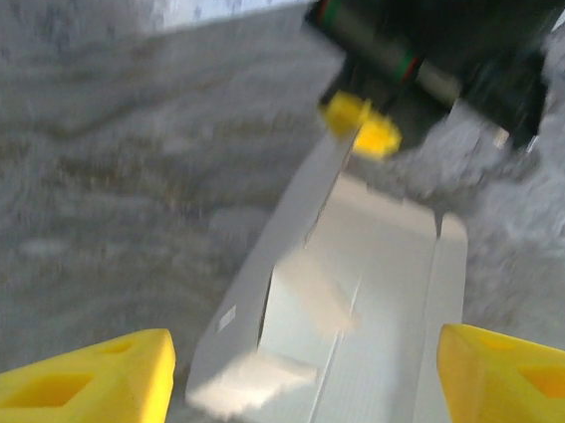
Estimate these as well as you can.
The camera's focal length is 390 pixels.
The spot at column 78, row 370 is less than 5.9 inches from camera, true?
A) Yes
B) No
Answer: A) Yes
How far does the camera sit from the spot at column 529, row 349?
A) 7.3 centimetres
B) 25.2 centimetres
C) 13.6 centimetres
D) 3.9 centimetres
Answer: A) 7.3 centimetres
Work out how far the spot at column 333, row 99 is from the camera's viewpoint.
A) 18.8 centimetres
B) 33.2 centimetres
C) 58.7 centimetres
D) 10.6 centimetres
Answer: A) 18.8 centimetres
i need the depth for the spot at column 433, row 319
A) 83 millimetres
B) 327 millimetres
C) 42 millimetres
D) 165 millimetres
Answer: B) 327 millimetres
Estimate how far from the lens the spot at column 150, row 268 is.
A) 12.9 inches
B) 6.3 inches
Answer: A) 12.9 inches
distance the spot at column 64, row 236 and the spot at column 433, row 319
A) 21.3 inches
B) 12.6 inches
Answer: B) 12.6 inches
